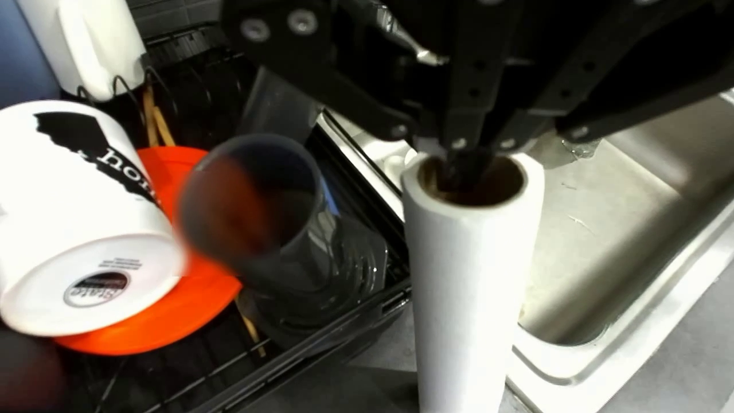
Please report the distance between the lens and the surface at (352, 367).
37.1 centimeters
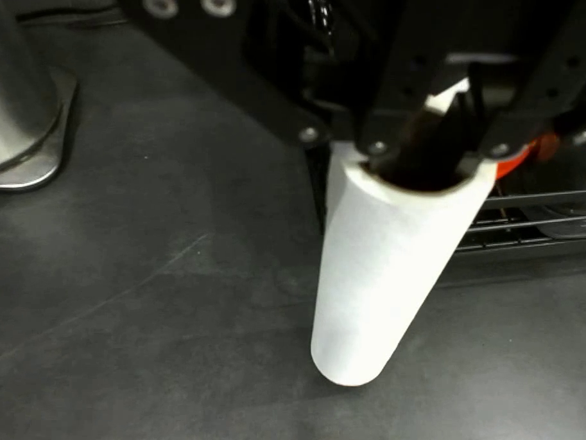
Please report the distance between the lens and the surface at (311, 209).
44.6 centimeters
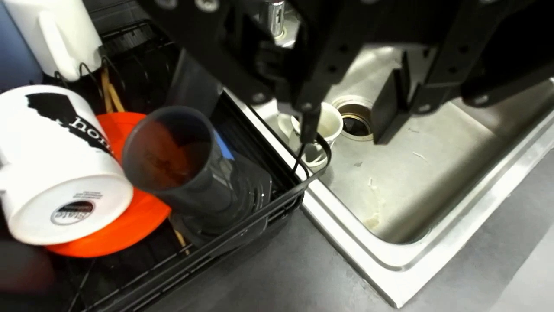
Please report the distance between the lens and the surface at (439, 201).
49.1 centimeters
